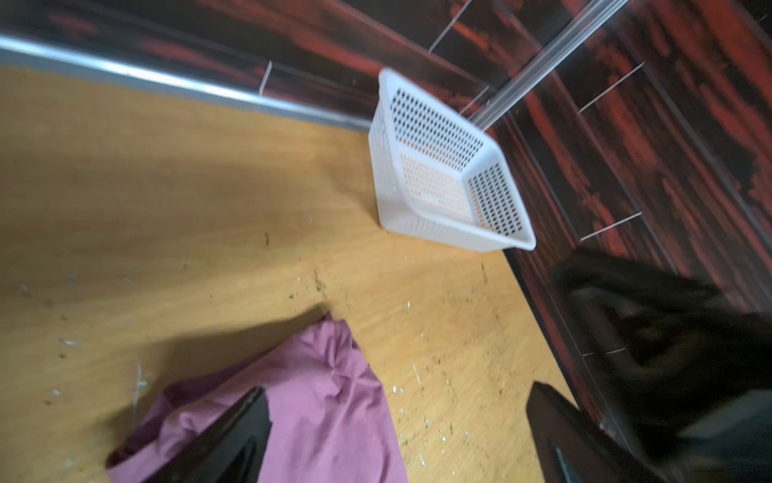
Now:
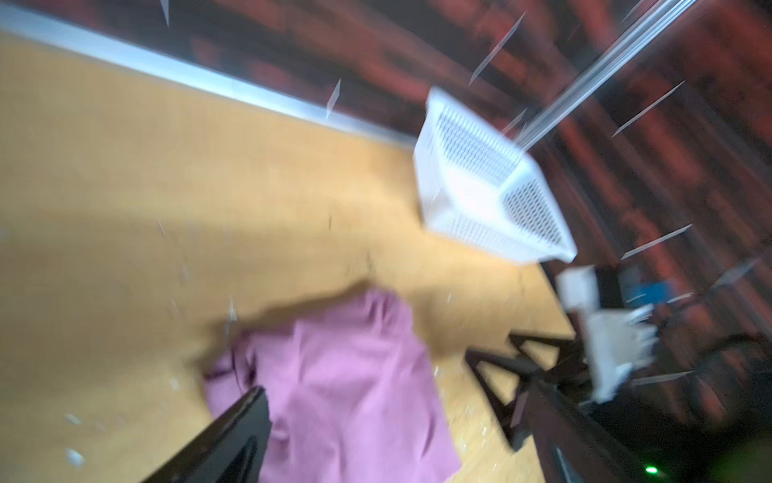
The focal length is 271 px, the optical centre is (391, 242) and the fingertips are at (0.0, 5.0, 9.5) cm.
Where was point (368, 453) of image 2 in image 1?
out of view
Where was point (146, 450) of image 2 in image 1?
out of view
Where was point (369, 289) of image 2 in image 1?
[316, 325]
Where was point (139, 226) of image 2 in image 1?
out of view
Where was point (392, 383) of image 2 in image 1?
[344, 425]
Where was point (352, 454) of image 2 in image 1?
out of view
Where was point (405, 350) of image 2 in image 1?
[358, 386]
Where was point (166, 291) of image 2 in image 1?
[40, 370]
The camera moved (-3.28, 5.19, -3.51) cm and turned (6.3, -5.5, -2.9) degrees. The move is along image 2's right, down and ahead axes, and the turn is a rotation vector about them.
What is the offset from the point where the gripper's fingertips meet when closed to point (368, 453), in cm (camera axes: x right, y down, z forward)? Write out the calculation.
Same point in image 1: out of view, so can't triangulate
Depth by eye ≈ 24.7 cm
Right of the camera ≈ -2.2 cm
Down from the camera ≈ 18.1 cm
From the fingertips = (right, down, depth) - fingertips = (-2.2, 18.1, 24.7) - (0.0, 5.0, 9.5) = (-2.2, 13.1, 15.2) cm
Is that point where the fingertips would close? no
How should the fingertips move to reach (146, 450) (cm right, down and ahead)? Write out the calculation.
Same point in image 1: out of view, so can't triangulate
Depth by eye ≈ 18.1 cm
Right of the camera ≈ -16.5 cm
Down from the camera ≈ 13.1 cm
From the fingertips = (right, down, depth) - fingertips = (-16.5, 13.1, 18.1) - (0.0, 5.0, 9.5) = (-16.5, 8.1, 8.6) cm
Is that point where the fingertips would close? no
